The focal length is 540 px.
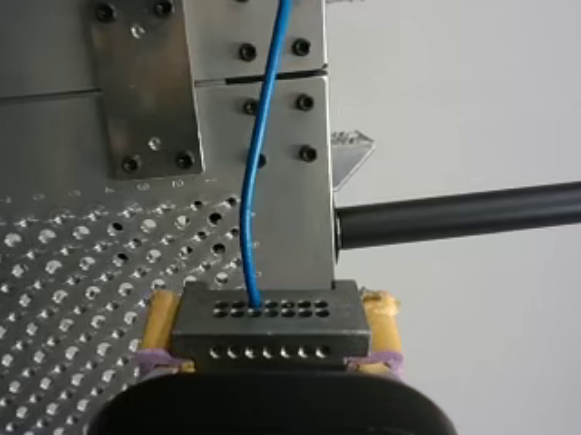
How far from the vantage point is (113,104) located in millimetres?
301

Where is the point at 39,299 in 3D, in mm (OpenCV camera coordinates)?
(-155, 51, 331)

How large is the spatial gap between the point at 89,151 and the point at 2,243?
0.078 metres

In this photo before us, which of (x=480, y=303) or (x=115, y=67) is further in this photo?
(x=480, y=303)

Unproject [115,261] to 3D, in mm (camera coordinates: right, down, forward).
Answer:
(-108, 27, 332)

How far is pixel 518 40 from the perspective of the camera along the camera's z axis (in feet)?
1.817

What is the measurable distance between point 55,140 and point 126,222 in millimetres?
60

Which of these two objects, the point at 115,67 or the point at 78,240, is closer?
the point at 115,67

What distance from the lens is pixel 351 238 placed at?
14.72 inches

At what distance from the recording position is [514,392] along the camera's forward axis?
66.9 cm

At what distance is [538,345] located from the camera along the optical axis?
654mm

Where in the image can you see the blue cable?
(247, 198)

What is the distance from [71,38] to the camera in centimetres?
29.3

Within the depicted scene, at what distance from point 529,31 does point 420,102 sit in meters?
0.123

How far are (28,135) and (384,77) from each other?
1.162 ft

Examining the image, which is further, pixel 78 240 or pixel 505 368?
pixel 505 368

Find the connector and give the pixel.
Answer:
[269, 314]

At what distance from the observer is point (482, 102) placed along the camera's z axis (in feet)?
1.866

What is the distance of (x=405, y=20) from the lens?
0.540 m

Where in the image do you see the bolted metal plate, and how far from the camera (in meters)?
(142, 89), 0.300 meters
